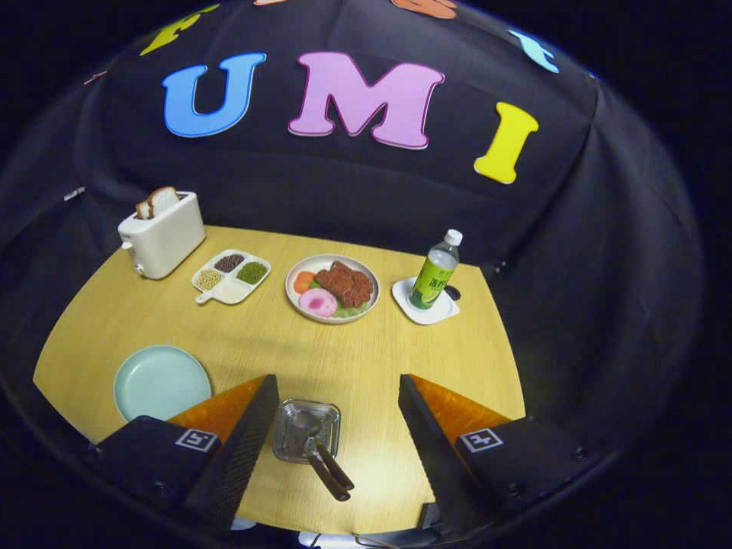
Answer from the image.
For this image, determine the depth of the point at x=516, y=261.
A) 1289mm
B) 479mm
C) 786mm
D) 292mm
Answer:
C) 786mm
Give me the depth of the green bottle @ x=436, y=273.
A) 259mm
B) 440mm
Answer:
B) 440mm
From where this photo was taken, how far away is the pale green plate @ x=161, y=381?
A) 524mm
B) 152mm
C) 973mm
D) 283mm
Answer:
D) 283mm
I want to know how far the point at x=310, y=341 is from the green bottle @ x=436, y=273.
A) 421mm
B) 271mm
Answer:
B) 271mm
What's the distance to the table @ x=246, y=335 from the camera position?
A) 214mm
B) 417mm
Answer:
B) 417mm
